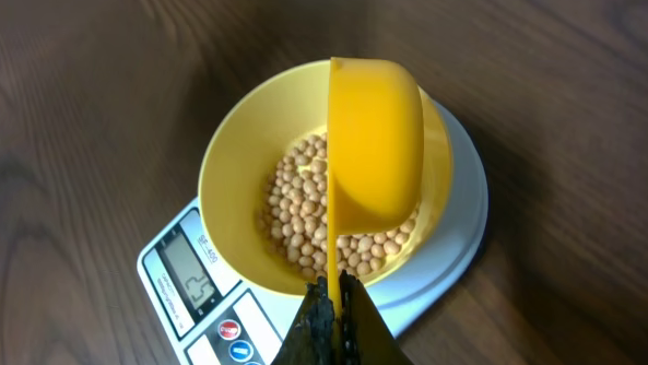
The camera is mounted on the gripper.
So is point (121,159) further from the camera than 7 inches, would you say? (Y/N)
Y.

Judging from the image, how far is point (121,159) from point (246,13)?
~7.4 inches.

Work out how far point (256,55) is from the camera's viewpoint.
~13.0 inches.

Could you check which is nearer to the camera, point (143,240) or point (98,14)?
Point (143,240).

in the picture how much farther away point (376,25) is than point (446,218)
~5.0 inches.

